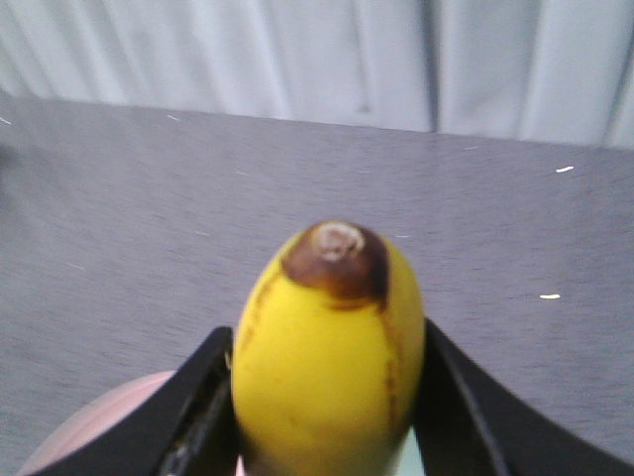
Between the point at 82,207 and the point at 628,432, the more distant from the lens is the point at 82,207.
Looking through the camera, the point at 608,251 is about 17.5 inches away.
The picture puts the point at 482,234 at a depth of 19.1 inches.
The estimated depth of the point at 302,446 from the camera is 2.6 inches.
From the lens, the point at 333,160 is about 25.0 inches away.
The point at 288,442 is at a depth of 2.7 inches.
